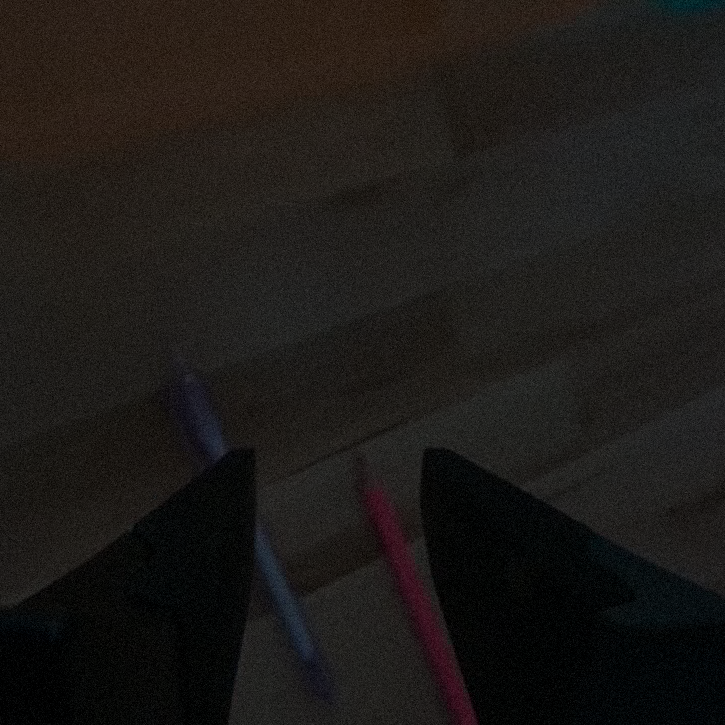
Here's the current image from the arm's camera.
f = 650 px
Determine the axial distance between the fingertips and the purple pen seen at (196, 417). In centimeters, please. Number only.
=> 10.1
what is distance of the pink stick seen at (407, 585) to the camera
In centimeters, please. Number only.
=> 24.8
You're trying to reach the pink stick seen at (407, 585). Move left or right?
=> right
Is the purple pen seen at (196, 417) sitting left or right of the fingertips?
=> left
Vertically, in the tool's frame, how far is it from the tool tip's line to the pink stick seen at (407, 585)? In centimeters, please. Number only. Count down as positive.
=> 10.7
